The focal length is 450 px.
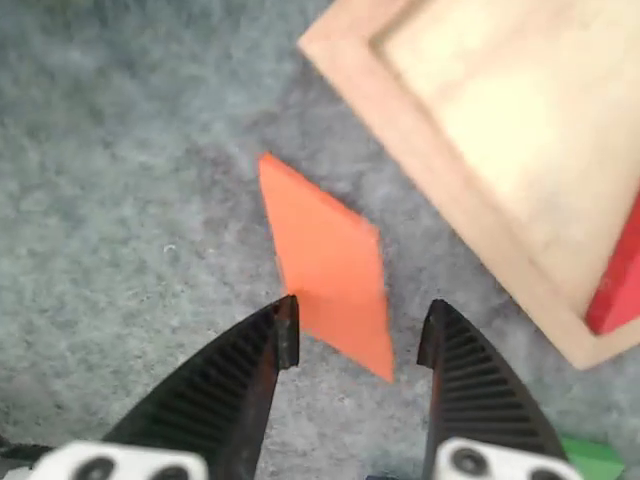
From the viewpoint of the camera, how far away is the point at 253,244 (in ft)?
0.415

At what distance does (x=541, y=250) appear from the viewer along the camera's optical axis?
0.122m

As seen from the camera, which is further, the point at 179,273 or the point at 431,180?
the point at 179,273

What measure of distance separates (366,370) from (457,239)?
0.053 meters

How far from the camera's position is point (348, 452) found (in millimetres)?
164

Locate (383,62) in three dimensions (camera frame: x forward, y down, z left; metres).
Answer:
(0.102, -0.039, -0.015)

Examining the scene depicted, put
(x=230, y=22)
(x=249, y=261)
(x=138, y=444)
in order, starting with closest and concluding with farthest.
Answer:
(x=138, y=444) < (x=230, y=22) < (x=249, y=261)

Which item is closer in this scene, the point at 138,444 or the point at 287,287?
the point at 138,444

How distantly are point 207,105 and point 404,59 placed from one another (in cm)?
4.7

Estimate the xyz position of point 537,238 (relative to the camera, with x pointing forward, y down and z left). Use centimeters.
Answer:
(12.1, 0.1, -5.9)

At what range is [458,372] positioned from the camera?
0.313 feet

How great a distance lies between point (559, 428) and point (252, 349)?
0.385 feet

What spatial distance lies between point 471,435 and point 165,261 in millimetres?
90

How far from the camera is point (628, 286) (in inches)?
4.65

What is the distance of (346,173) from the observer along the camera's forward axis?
0.116 meters

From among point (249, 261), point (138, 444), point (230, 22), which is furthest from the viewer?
point (249, 261)

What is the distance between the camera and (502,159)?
11.2 cm

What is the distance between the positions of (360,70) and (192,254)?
68 mm

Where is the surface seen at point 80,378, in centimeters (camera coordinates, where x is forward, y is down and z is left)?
(15.2, 4.8, 7.8)

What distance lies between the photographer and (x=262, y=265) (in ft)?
0.425

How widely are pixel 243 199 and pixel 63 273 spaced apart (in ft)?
0.195

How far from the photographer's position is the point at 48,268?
132mm
